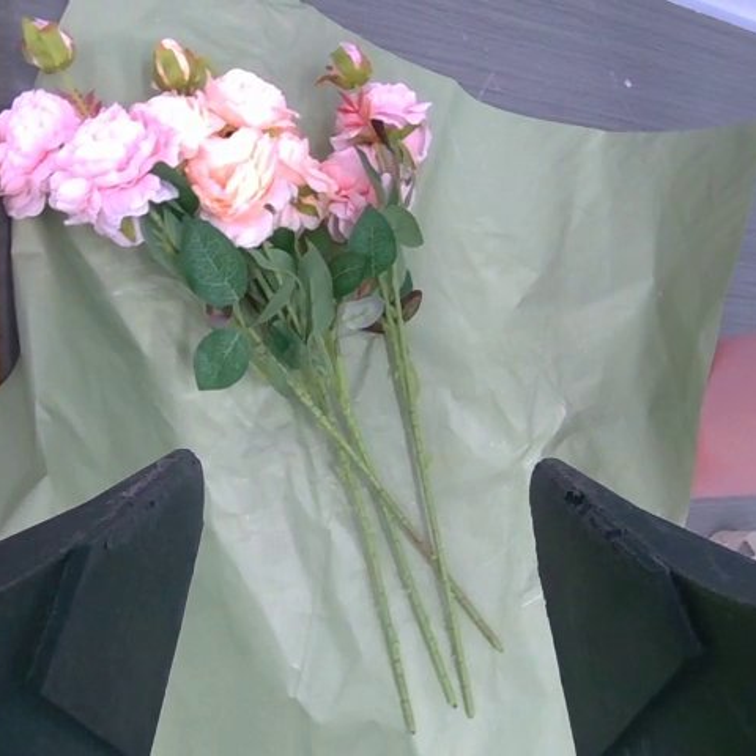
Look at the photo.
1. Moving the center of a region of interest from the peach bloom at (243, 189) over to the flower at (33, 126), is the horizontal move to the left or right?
left
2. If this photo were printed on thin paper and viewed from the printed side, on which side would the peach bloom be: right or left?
left
